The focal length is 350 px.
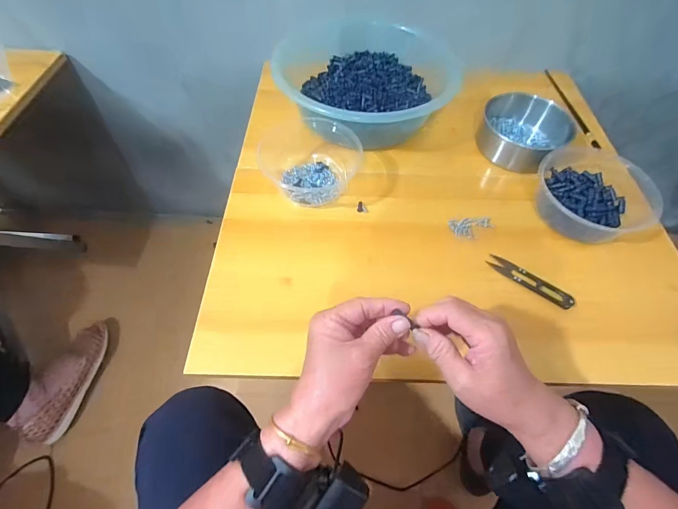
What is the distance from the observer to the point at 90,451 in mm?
746

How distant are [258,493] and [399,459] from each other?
547 millimetres

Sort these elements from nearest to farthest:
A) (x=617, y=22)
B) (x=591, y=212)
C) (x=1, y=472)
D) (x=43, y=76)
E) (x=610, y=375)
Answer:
(x=610, y=375) → (x=591, y=212) → (x=617, y=22) → (x=43, y=76) → (x=1, y=472)

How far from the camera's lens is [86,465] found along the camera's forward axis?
73.2cm

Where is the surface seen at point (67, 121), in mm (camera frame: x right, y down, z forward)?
(-661, -324, 852)

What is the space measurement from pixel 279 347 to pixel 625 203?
47.0cm

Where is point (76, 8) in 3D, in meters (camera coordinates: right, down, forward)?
(-0.439, -0.412, 0.585)

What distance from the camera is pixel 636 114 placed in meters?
0.707

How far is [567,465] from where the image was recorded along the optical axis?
0.787 feet

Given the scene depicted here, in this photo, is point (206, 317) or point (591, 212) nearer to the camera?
point (206, 317)

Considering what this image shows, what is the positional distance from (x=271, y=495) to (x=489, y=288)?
1.011 ft

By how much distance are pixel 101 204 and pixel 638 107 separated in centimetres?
127.7

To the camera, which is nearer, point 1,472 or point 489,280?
point 489,280

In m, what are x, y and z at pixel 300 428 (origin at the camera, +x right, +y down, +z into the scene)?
(-0.027, 0.124, 0.252)

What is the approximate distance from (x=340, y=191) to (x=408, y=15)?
0.350m

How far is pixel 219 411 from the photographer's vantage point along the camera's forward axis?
439mm

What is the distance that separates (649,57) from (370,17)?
49.7 centimetres

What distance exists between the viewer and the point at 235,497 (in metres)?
0.240

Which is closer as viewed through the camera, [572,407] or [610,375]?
[572,407]

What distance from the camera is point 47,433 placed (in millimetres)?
695

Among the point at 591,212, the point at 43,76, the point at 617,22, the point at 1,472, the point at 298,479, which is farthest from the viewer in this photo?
the point at 1,472

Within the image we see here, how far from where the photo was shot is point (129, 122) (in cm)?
76.7

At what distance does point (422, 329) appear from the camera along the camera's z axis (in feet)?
0.934
